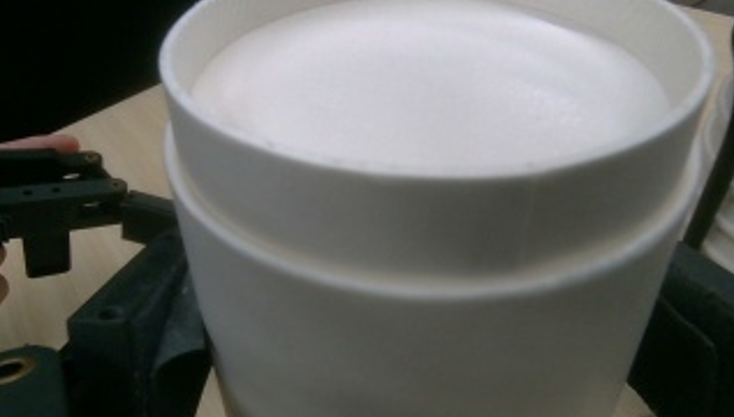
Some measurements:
1. How far away from the viewer does the cup at pixel 427,223 sit?
A. 25 millimeters
B. 42 millimeters
C. 14 millimeters
B. 42 millimeters
2. Which one is deeper in the image, the point at 121,249 or the point at 79,353?
A. the point at 79,353
B. the point at 121,249
B. the point at 121,249
3. Taking the point at 658,100 as the reference, how far behind it is the point at 128,167 in depth?
A. 149 millimeters
B. 643 millimeters
C. 1337 millimeters
D. 309 millimeters
D. 309 millimeters
4. From the camera, how far is the point at 265,193?
A. 68 millimeters
B. 45 millimeters
B. 45 millimeters
